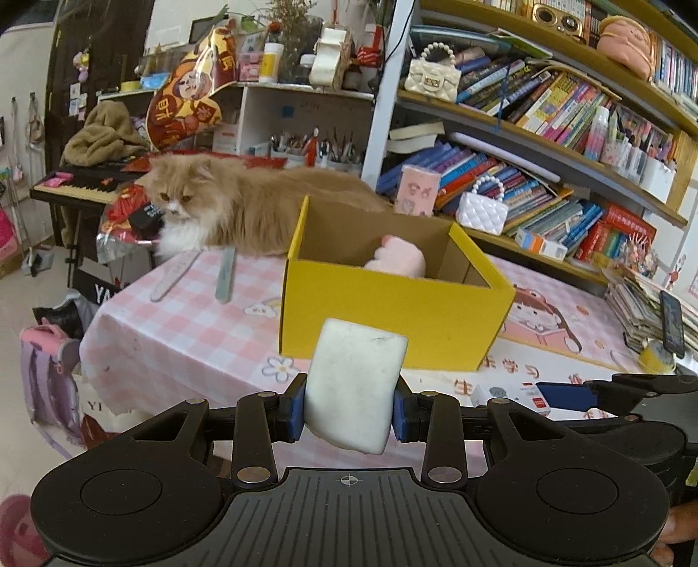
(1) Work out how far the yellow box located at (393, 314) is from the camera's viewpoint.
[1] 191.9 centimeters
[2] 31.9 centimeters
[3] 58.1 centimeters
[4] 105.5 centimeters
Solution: [2] 31.9 centimeters
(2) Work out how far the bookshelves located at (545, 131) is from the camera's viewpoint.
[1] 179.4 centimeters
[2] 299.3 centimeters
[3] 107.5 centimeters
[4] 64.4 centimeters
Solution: [4] 64.4 centimeters
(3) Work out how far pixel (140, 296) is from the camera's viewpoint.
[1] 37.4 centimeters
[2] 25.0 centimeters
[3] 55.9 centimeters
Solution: [1] 37.4 centimeters
